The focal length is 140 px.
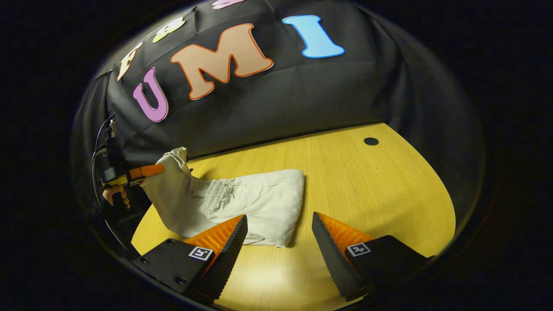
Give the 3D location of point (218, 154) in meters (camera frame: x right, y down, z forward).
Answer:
(-0.336, -0.029, 0.743)

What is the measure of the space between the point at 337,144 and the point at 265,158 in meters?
0.282

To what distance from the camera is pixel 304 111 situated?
497mm

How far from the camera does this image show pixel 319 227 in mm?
114

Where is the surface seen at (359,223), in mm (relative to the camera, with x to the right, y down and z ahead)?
(161, 145, 209)

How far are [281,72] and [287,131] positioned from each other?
273mm

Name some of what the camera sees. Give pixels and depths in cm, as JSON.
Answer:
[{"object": "elastic waist", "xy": [216, 192], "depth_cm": 36.3}, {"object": "yellow wooden table", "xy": [372, 194], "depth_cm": 25.1}, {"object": "off-white trousers", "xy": [259, 203], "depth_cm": 31.5}]

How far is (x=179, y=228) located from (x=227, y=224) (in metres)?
0.332

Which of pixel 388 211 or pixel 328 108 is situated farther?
pixel 328 108

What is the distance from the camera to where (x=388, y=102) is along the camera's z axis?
41.0 cm

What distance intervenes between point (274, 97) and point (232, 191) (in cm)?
39.3

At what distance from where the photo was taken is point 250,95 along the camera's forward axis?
462 millimetres

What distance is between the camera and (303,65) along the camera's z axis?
378 mm

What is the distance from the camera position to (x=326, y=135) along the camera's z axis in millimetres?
543

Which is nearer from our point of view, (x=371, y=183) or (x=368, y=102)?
(x=371, y=183)

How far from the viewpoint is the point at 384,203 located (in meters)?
0.217

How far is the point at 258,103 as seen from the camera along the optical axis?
480 millimetres

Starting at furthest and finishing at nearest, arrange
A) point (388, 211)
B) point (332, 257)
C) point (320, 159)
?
point (320, 159) → point (388, 211) → point (332, 257)
